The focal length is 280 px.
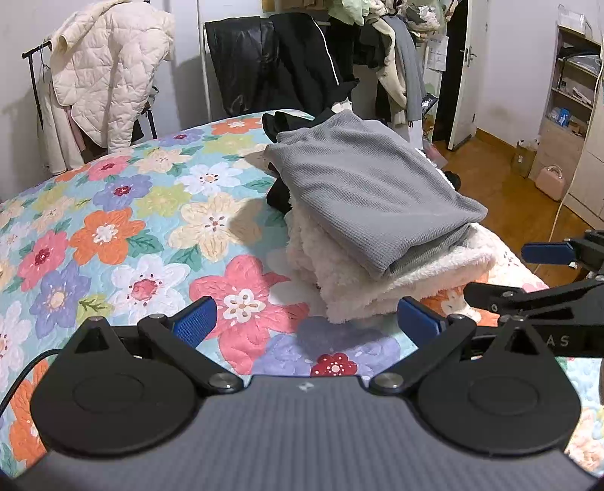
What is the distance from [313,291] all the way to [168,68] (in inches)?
52.32

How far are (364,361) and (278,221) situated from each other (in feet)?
0.84

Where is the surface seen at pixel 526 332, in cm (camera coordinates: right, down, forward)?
(7.8, 3.3, 7.2)

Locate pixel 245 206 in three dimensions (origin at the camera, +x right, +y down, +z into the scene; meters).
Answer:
(-0.102, -0.055, 0.484)

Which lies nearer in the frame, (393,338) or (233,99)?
(393,338)

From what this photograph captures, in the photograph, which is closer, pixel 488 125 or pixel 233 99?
pixel 233 99

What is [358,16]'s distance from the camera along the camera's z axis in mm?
1012

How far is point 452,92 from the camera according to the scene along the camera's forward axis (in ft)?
6.46

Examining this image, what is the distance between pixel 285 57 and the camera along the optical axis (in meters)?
1.06

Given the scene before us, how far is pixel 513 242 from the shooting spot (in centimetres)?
134.1

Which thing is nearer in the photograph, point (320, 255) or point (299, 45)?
point (320, 255)

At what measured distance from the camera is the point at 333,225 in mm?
297

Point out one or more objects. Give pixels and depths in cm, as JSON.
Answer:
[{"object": "black garment", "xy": [279, 196], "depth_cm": 47.1}, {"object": "folded grey knit sweater", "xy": [370, 193], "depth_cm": 32.7}, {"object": "floral quilt", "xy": [113, 234], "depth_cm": 42.0}, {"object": "folded white fluffy garment", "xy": [382, 283], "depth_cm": 27.8}]

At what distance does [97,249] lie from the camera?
0.39 meters

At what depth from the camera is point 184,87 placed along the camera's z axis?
1183 mm

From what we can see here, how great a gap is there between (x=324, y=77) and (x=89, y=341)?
131.0 cm

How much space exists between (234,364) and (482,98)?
3.21 m

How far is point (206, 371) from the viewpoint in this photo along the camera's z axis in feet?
0.21
